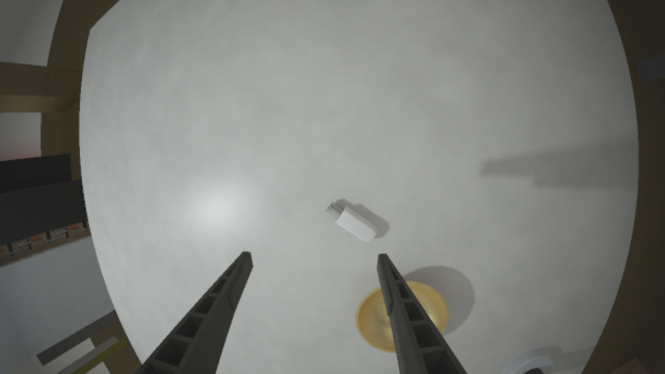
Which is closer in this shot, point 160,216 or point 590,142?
point 590,142

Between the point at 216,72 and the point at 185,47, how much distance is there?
8.5cm

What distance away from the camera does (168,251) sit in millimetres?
340

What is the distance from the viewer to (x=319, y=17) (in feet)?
0.792

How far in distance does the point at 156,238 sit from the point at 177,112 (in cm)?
20.7

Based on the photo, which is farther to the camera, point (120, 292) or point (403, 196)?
point (120, 292)

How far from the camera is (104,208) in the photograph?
0.382m

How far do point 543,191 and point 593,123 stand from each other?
119 mm

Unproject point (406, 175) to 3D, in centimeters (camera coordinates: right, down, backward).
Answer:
(7.4, -1.2, -24.6)

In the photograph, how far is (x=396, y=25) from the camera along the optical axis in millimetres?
225

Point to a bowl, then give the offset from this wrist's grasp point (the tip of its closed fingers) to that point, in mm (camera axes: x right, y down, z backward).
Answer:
[378,320], offset (66, 113, -123)

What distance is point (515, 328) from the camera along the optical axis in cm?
23.6

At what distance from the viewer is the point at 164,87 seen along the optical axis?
0.990 feet

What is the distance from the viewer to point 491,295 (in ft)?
0.787

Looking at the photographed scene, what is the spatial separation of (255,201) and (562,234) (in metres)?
0.374

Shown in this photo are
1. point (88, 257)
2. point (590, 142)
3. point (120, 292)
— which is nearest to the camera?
point (590, 142)

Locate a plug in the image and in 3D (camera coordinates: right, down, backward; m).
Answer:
(352, 222), at (0.020, 0.036, -0.251)

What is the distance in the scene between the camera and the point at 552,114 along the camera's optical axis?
0.650 ft

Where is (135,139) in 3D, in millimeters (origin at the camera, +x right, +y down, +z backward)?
(-327, -79, -329)
